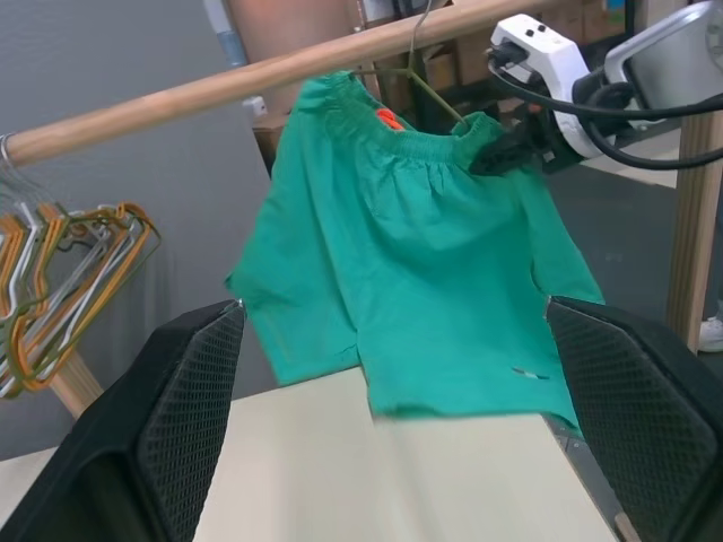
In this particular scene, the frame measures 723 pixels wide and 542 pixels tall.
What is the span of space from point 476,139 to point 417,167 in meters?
0.070

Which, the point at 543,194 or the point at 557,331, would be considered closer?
the point at 557,331

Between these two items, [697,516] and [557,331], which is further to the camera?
[557,331]

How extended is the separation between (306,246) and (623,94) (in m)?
0.327

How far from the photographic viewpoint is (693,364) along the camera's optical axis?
0.216ft

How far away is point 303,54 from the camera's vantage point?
35.0cm

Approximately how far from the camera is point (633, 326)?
74mm

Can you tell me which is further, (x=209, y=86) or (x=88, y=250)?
(x=88, y=250)

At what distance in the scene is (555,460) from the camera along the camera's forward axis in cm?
34.3

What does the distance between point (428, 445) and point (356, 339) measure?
0.148 m

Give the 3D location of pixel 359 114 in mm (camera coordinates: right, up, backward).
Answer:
(-1, 158, -441)

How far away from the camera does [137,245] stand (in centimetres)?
54.3

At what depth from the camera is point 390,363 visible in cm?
45.6

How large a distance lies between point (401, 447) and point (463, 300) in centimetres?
16.5

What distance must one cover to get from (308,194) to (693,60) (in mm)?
337

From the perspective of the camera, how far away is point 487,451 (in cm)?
36.4

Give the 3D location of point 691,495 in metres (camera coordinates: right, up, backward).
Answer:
(0.046, -0.031, -0.061)

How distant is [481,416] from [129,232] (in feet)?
1.524

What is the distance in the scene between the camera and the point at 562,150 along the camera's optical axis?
1.061 ft

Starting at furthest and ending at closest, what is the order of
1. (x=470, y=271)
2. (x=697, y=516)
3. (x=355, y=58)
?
1. (x=470, y=271)
2. (x=355, y=58)
3. (x=697, y=516)

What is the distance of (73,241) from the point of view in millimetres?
478

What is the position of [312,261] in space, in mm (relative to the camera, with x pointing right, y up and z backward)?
(-54, 14, -504)

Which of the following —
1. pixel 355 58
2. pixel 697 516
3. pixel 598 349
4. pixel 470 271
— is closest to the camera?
pixel 697 516
